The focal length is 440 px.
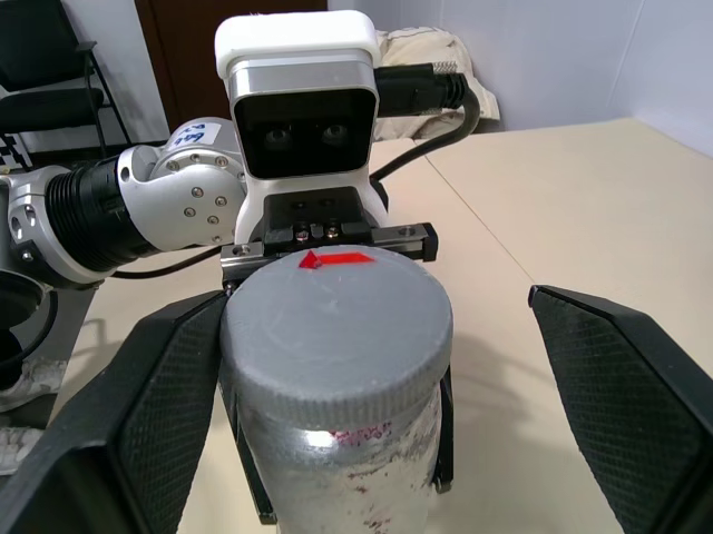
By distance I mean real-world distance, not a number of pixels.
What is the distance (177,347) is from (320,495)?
4.5 centimetres

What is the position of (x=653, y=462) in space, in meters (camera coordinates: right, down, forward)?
(0.044, 0.028, 0.064)

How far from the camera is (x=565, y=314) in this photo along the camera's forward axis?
0.089 meters

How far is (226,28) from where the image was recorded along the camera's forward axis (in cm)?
12.1

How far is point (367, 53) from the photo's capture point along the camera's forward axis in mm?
127

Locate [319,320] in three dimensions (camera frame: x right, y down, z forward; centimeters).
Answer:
(-0.7, 1.0, 8.7)

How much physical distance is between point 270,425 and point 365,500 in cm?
2.8

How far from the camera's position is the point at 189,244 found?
0.797 feet

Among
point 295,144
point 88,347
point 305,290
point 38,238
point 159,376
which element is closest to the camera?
point 159,376

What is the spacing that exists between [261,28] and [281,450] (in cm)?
10.8

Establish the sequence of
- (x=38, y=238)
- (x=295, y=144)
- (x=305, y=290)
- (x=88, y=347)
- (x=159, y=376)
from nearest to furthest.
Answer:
1. (x=159, y=376)
2. (x=305, y=290)
3. (x=295, y=144)
4. (x=38, y=238)
5. (x=88, y=347)

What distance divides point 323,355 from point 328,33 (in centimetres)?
9.2

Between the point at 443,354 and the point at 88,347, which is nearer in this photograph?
the point at 443,354

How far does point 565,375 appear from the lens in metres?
0.089

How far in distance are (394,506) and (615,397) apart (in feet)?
0.175

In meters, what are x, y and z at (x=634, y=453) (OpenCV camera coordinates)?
(0.043, 0.029, 0.068)

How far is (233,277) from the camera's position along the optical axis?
0.468ft

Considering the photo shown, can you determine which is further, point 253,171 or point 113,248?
point 113,248

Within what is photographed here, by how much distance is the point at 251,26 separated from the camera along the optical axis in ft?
0.397

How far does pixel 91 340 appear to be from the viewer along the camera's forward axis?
371mm

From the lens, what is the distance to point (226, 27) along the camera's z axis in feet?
0.396

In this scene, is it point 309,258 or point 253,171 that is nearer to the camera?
point 309,258
